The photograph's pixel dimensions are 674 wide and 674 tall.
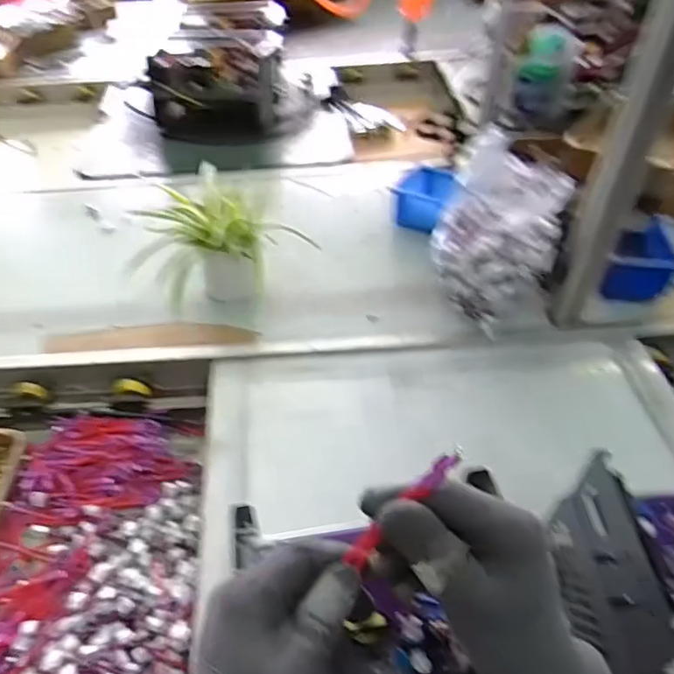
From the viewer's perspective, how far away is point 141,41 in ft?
6.030

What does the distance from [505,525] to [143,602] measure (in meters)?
0.478

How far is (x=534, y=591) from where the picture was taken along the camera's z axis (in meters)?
0.296

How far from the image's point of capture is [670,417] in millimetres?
761

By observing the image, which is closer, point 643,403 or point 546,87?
point 546,87

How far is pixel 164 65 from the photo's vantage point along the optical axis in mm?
1246

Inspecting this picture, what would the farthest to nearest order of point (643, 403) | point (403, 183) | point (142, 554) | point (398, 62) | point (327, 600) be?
point (398, 62) > point (403, 183) > point (643, 403) > point (142, 554) > point (327, 600)

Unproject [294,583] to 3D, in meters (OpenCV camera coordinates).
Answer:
(-0.023, 0.129, 0.301)

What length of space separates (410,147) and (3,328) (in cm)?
108.9

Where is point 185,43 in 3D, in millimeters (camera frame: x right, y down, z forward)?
(-357, -684, 1347)

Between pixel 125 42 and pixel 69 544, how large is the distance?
1.691 metres

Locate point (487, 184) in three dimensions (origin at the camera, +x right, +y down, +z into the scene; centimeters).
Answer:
(20.7, -21.4, 85.4)

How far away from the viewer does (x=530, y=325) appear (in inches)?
33.76

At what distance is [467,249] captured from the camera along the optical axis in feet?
2.708

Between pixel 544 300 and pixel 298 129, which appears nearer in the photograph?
pixel 544 300

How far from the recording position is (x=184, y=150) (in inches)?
56.96

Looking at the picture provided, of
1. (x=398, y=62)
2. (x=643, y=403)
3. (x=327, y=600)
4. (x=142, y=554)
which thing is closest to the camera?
(x=327, y=600)

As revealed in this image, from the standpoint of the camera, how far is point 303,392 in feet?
2.640

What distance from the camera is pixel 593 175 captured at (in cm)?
75.6

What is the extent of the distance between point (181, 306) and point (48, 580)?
0.394m

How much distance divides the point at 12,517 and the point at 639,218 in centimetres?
104.4

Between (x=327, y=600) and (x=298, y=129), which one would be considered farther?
(x=298, y=129)

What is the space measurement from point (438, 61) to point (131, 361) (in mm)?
1268
